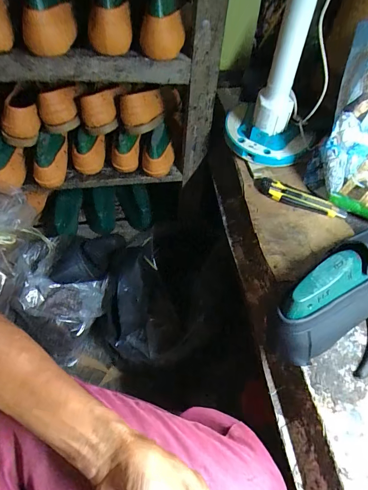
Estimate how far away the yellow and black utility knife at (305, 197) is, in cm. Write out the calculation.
Opposite edges: (254, 181), (345, 218)
True size across the line of sight ≈ 18.0 cm
Size in the image = √((345 − 254)² + (218 − 181)²) = 98 px
Focal length ≈ 310 px
Depth = focal length × true size ÷ size in the image = 310 × 18.0 ÷ 98 = 56.9 cm
